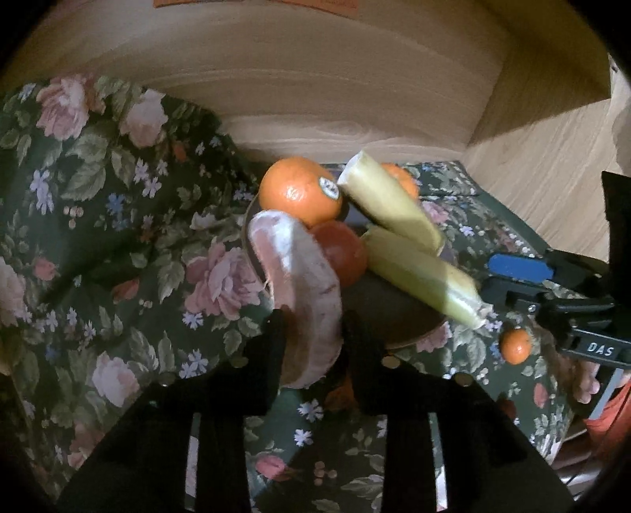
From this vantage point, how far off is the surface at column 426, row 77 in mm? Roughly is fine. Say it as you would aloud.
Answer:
Two hundred forty-six millimetres
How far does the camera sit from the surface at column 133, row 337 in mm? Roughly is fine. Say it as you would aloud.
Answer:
One hundred eighteen millimetres
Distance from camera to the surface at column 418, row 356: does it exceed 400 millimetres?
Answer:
No
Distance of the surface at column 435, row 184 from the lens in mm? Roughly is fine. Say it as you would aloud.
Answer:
Three hundred thirty-four millimetres
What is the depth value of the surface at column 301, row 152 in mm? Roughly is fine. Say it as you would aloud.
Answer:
Two hundred eighty-eight millimetres
